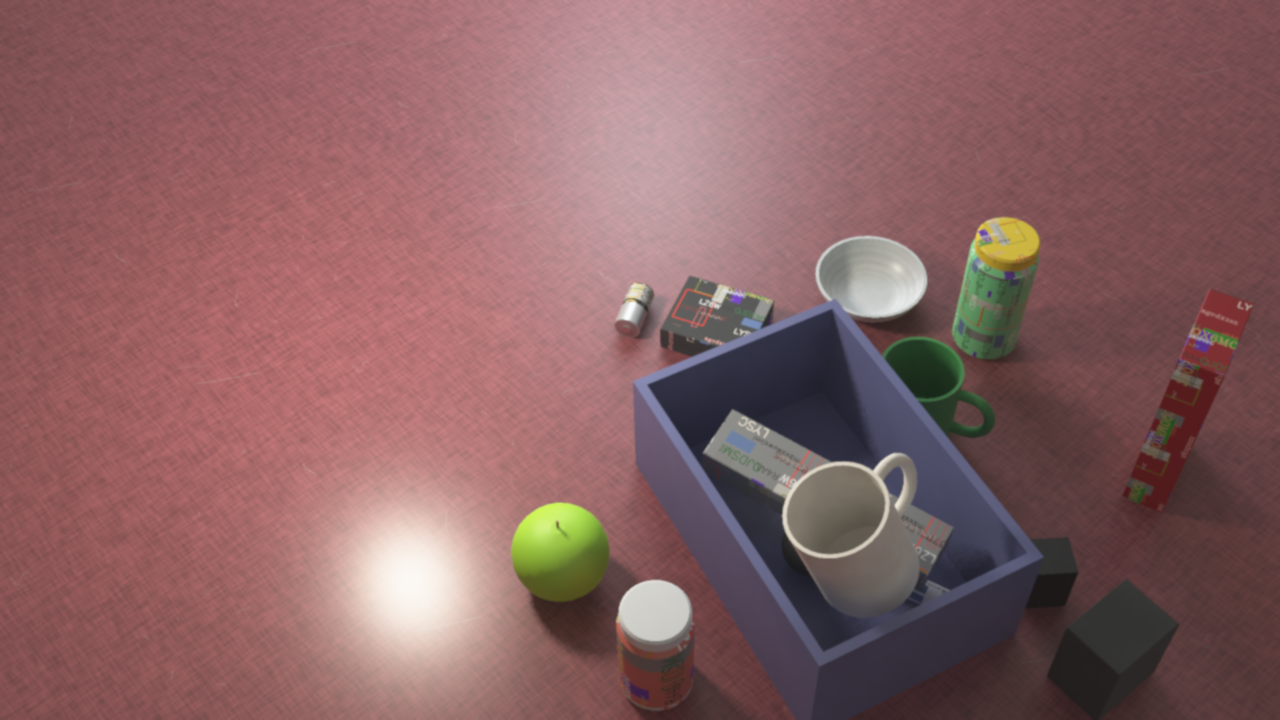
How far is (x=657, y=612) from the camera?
1110 millimetres

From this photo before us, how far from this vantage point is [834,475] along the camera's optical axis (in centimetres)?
111.3

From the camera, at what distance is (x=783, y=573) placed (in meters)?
1.255

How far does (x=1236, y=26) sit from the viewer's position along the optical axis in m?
1.717

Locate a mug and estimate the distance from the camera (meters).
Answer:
(847,521), 1.165 meters

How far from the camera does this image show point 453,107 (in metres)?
1.650

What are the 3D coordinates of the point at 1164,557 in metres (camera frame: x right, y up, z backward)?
(0.449, -0.169, -1.262)

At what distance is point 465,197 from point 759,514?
1.635 feet

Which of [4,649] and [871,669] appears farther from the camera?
[4,649]

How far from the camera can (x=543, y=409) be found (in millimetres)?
1375

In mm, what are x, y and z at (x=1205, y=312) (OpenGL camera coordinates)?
(455, 38, -1185)

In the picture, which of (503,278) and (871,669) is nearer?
(871,669)

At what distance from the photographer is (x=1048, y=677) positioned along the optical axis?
46.85 inches

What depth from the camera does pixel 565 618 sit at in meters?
1.234

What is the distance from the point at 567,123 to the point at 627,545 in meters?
0.553

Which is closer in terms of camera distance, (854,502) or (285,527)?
(854,502)

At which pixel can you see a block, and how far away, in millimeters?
(1053, 573), 1191 millimeters

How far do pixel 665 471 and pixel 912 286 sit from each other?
1.166 ft

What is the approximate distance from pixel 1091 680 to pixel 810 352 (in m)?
0.370
